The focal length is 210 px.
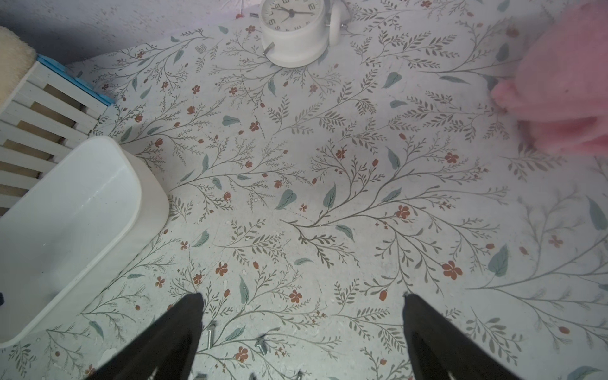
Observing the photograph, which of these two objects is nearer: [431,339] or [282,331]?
[431,339]

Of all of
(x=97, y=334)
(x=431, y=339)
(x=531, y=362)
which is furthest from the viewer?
(x=97, y=334)

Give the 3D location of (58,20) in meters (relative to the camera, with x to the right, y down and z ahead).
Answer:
(-0.476, -0.302, 0.415)

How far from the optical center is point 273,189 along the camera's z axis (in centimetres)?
30.2

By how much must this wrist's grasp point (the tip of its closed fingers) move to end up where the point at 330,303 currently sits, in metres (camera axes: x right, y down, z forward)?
(0.034, 0.078, 0.156)

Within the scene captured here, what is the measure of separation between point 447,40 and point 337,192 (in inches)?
10.66

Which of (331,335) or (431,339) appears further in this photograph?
(331,335)

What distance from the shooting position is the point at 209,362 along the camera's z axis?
25.8cm

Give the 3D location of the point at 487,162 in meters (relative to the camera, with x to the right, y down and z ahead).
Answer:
(0.228, -0.027, 0.261)

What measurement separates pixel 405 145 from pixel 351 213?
0.11m

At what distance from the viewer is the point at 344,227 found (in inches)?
10.67

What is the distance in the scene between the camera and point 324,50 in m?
0.34

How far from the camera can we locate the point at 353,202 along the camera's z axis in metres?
0.28

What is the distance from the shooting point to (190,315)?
87 millimetres

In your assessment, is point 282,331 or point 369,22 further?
point 369,22

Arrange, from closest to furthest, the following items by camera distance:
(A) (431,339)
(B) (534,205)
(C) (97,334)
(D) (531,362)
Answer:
(A) (431,339) < (D) (531,362) < (B) (534,205) < (C) (97,334)

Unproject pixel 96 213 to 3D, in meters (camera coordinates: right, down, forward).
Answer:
(-0.335, 0.042, 0.347)

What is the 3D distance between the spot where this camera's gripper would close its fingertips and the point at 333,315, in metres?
0.18

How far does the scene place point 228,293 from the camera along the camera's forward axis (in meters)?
0.28

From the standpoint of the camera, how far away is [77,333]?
30.0cm

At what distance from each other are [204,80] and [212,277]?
313 millimetres

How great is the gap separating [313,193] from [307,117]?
11.1cm

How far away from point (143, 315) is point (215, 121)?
0.923 feet

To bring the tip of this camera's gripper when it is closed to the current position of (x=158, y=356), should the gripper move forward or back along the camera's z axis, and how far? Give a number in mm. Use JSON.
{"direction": "back", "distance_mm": 27}

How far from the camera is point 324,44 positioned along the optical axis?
33.6 cm

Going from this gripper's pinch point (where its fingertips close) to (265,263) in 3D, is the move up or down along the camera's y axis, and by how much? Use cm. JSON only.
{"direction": "down", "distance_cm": 4.3}

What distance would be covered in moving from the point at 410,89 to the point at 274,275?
0.30 m
